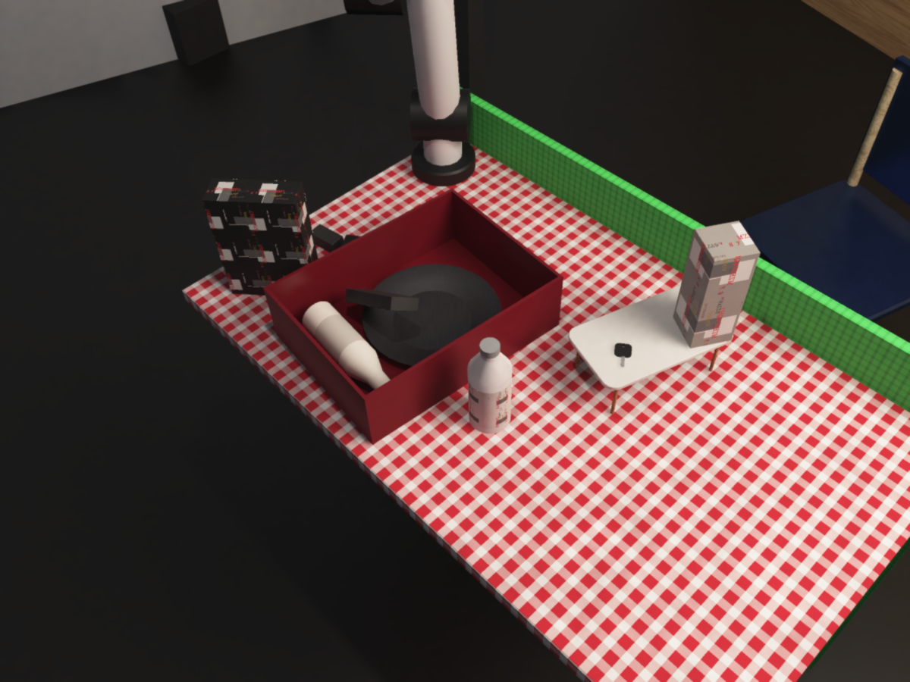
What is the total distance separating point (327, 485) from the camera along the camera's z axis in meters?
2.372

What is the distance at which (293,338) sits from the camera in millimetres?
1436

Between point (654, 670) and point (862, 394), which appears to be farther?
point (862, 394)

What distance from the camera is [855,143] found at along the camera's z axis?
10.791 ft

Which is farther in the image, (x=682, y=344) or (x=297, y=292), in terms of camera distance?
(x=297, y=292)

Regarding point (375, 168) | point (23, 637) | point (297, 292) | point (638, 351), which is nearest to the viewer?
point (638, 351)

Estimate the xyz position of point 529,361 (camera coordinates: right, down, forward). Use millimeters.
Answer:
(127, 36, 1465)

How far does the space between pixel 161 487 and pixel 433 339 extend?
49.13 inches

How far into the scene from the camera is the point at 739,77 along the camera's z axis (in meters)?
3.599

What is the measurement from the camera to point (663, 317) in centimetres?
140.3

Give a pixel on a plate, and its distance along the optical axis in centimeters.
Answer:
(437, 314), 153.2 centimeters

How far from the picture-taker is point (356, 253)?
1515mm

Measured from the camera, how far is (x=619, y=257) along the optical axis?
162.4cm

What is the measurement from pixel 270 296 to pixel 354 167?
195.7 cm

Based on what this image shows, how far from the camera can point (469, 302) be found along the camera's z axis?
1546mm

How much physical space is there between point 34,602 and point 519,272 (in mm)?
1556

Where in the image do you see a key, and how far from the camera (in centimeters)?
(622, 351), 135.5 centimeters

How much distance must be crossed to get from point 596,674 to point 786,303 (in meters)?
0.700

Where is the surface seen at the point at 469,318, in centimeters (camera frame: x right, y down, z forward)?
(2.5, -4.0, 152.4)
